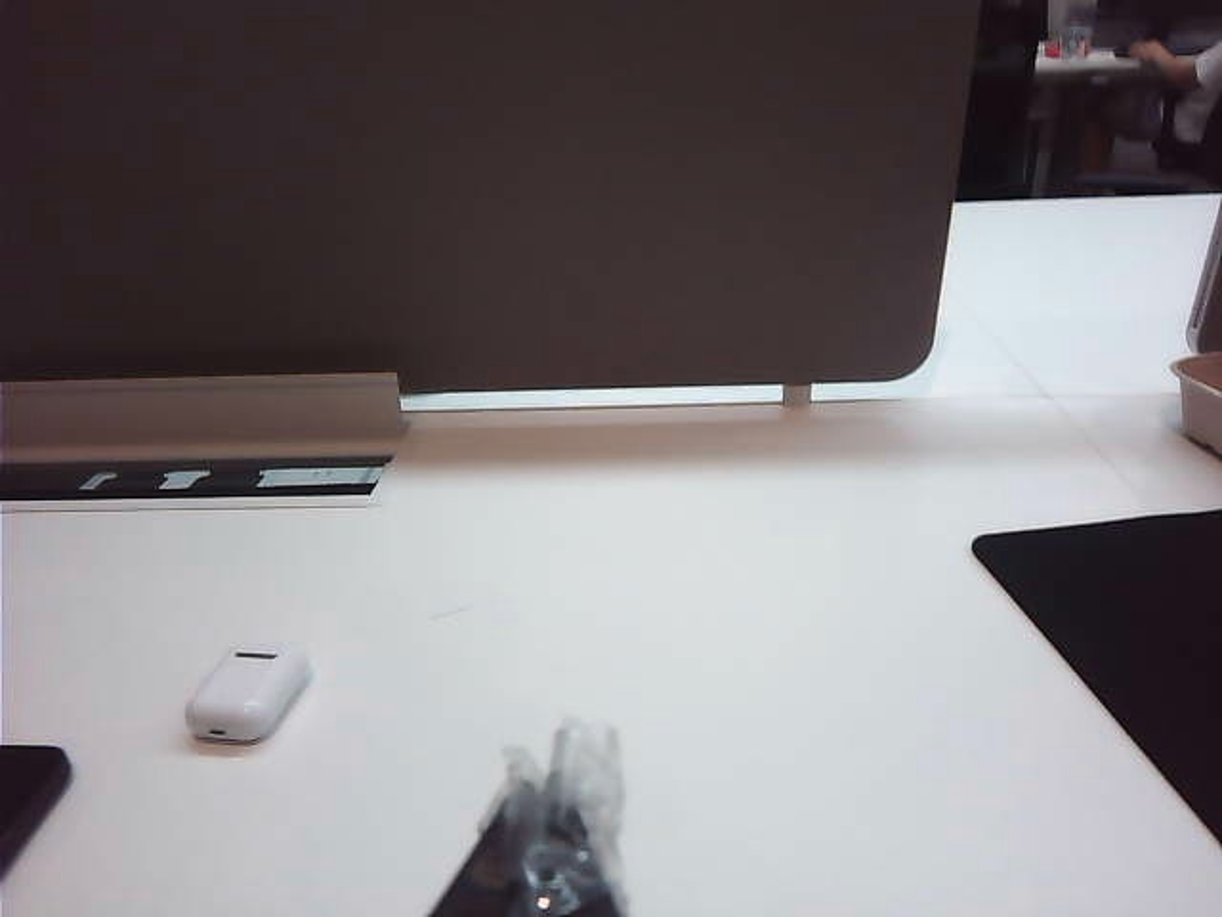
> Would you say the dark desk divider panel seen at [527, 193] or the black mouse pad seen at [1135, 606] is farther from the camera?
the dark desk divider panel
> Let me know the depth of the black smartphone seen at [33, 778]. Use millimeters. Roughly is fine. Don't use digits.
three hundred eighty-three millimetres
